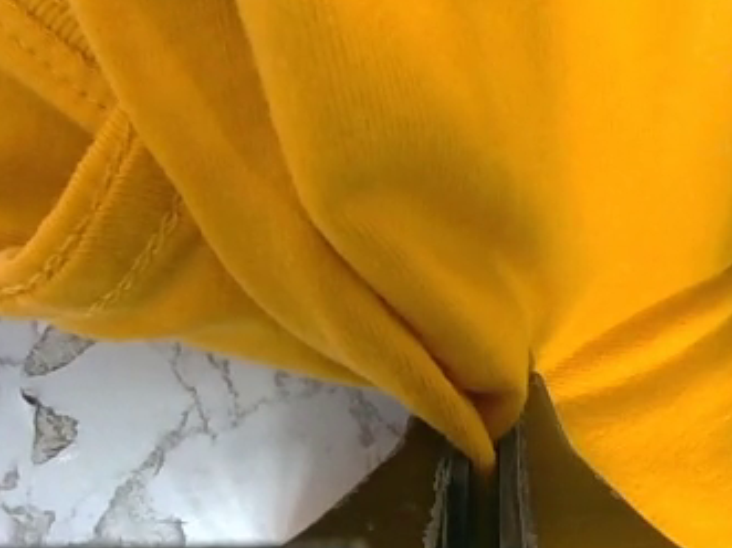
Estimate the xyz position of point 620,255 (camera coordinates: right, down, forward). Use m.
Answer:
(0.039, -0.003, 0.128)

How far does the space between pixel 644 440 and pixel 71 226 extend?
10.4cm

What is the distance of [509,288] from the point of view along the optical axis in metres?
0.115

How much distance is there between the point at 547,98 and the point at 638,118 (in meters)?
0.018

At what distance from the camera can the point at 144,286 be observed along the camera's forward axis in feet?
0.354

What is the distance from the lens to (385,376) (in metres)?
0.108

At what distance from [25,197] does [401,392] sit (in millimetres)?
50

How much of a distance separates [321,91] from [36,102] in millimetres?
36

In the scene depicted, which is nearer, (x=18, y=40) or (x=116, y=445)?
(x=18, y=40)

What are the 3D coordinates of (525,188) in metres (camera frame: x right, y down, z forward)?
(0.020, -0.011, 0.109)

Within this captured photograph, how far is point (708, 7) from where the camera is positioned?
0.382 feet

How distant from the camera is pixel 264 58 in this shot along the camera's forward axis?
0.092m

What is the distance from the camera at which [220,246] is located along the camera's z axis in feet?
0.337

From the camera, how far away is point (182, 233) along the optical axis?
10.5cm

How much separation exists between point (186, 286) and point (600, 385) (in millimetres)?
76

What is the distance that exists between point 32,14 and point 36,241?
0.025 m

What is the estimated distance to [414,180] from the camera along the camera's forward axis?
10.0cm

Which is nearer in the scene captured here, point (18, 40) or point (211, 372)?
point (18, 40)

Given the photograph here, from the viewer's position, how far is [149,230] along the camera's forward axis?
10.4cm

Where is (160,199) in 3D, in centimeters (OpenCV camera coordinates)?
(-2.3, -0.8, 10.2)

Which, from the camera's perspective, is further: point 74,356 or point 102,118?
point 74,356
